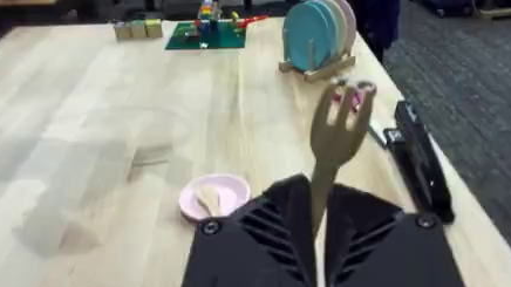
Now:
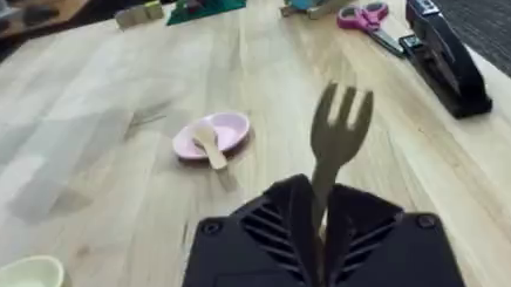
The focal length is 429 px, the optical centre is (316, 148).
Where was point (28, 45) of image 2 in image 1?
[17, 33]
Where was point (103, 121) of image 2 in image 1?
[105, 152]
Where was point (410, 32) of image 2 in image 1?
[394, 123]
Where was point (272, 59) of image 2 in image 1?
[269, 119]
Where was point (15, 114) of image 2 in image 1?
[10, 121]
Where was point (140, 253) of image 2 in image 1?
out of view
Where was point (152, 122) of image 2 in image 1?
[155, 165]
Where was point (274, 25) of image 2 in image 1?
[271, 77]
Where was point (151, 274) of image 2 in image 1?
out of view
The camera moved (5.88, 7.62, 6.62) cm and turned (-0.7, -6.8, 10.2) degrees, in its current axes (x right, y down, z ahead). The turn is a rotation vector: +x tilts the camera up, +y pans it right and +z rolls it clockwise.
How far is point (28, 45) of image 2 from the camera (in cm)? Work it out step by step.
Same point in image 1: (17, 33)
Lens distortion: small
Without the rotation = (17, 33) rotated by (0.7, 6.8, -10.2) degrees = (72, 83)
Disparity in x = 72 - 28 = 44 px
Pixels from centre = 72 - 316 = -244 px
Depth = (focal length × move right - pixels from centre × move ahead) / disparity = (429 × 5.88 - (-244) × 6.62) / 44 = (2522.52 - (-1615.28)) / 44 = 4137.8 / 44 = 94.0 cm
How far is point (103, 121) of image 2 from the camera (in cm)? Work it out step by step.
Same point in image 1: (105, 152)
Lens distortion: small
Without the rotation = (105, 152) rotated by (0.7, 6.8, -10.2) degrees = (168, 178)
Disparity in x = 168 - 103 = 65 px
Pixels from centre = 168 - 316 = -148 px
Depth = (focal length × move right - pixels from centre × move ahead) / disparity = (429 × 5.88 - (-148) × 6.62) / 65 = (2522.52 - (-979.76)) / 65 = 3502.28 / 65 = 53.9 cm
